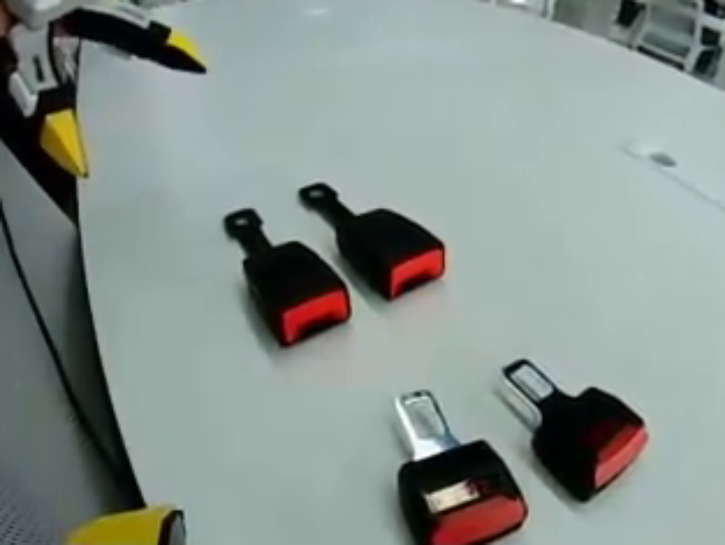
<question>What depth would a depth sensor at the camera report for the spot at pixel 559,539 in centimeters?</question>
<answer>19.9cm</answer>
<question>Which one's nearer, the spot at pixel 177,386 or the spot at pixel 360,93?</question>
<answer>the spot at pixel 177,386</answer>
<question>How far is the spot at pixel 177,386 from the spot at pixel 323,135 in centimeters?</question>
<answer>35.5cm</answer>
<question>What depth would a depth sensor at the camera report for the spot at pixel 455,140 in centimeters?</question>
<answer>54.5cm</answer>
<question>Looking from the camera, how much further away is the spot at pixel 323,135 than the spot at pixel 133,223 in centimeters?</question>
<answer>13.4cm</answer>
